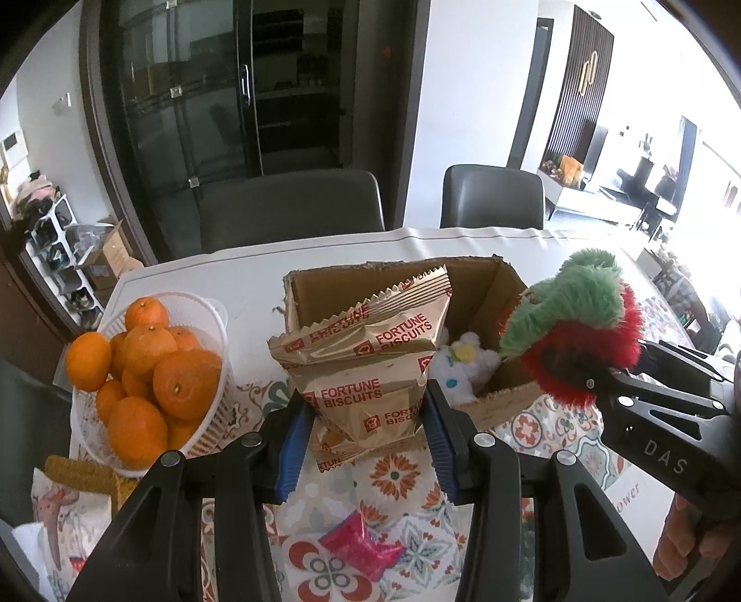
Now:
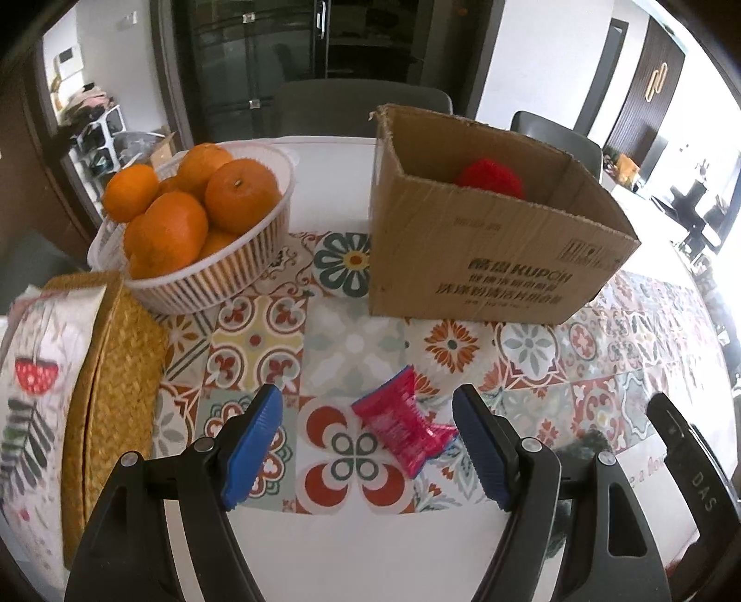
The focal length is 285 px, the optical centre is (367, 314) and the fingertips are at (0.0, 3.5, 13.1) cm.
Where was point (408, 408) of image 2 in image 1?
[360, 544]
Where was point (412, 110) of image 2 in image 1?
[319, 271]
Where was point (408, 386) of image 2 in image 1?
[357, 527]
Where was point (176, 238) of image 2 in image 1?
[144, 448]
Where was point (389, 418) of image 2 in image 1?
[348, 550]
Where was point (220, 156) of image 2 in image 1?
[157, 340]
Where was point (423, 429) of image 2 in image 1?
[374, 556]
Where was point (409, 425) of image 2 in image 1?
[363, 555]
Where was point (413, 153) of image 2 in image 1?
[324, 313]
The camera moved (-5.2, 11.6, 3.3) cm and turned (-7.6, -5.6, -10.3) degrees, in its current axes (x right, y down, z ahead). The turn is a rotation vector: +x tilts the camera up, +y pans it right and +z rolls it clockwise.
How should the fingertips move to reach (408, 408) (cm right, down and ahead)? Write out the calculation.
In image 1: (360, 544)
Lens distortion: too large to triangulate
Depth ≈ 19.8 cm
Right of the camera ≈ 3.0 cm
Down from the camera ≈ 6.8 cm
From the fingertips = (right, down, depth) − fingertips = (3.0, 6.8, 19.8) − (0.0, 3.5, 13.1) = (3.0, 3.3, 6.7) cm
Is that point where the fingertips would close? no
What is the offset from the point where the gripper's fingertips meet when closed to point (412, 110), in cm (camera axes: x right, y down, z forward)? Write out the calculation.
In image 1: (319, 271)
Lens distortion: too large to triangulate
Depth ≈ 21.6 cm
Right of the camera ≈ 4.3 cm
Down from the camera ≈ -19.3 cm
From the fingertips = (right, down, depth) − fingertips = (4.3, -19.3, 21.6) − (0.0, 3.5, 13.1) = (4.3, -22.8, 8.5) cm
Is that point where the fingertips would close? no
